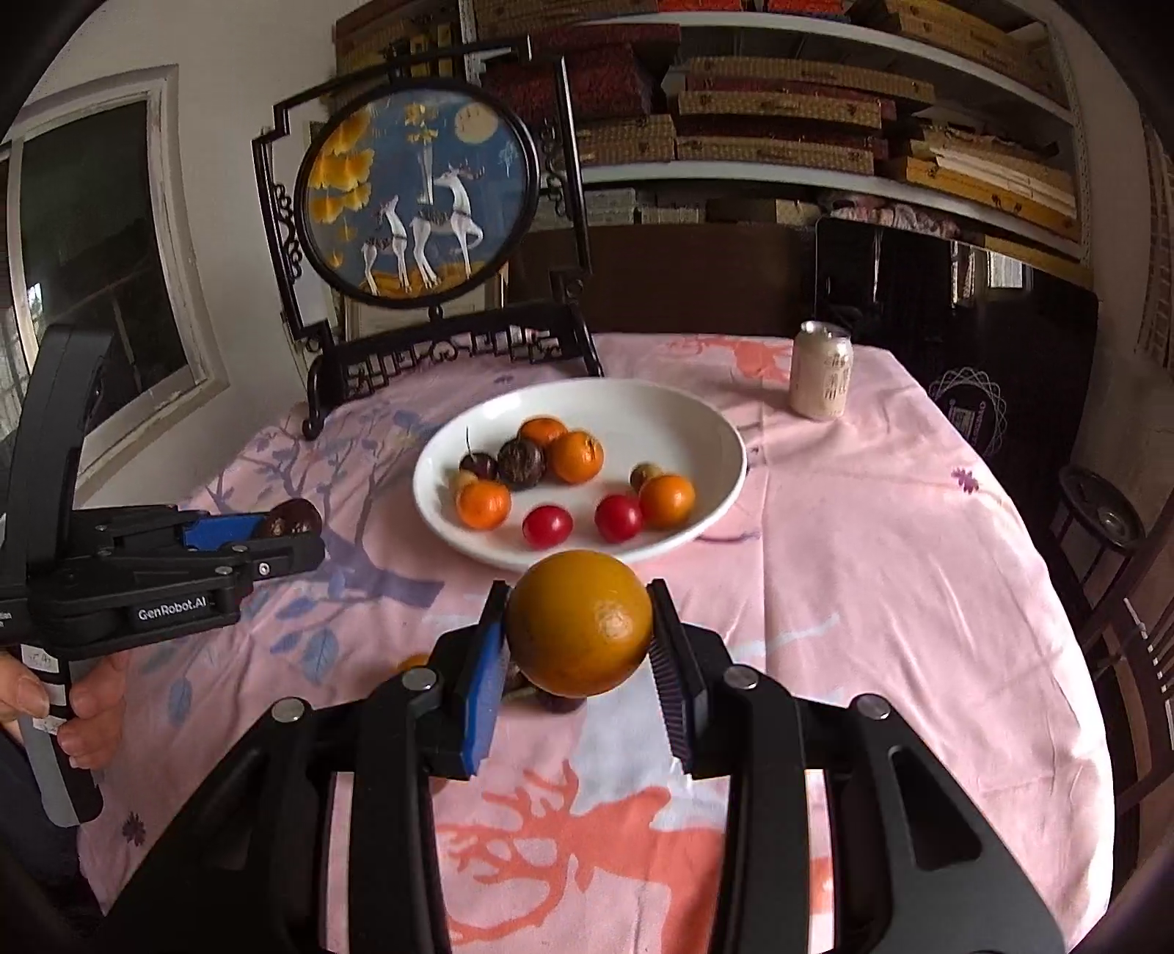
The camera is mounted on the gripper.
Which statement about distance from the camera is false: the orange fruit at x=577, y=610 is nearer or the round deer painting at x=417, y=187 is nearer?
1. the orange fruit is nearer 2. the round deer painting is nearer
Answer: 2.
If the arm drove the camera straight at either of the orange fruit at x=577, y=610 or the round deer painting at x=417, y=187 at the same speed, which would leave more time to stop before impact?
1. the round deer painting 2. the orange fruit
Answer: 1.
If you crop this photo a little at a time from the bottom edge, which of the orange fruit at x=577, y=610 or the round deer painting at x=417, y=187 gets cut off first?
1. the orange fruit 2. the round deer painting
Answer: 1.
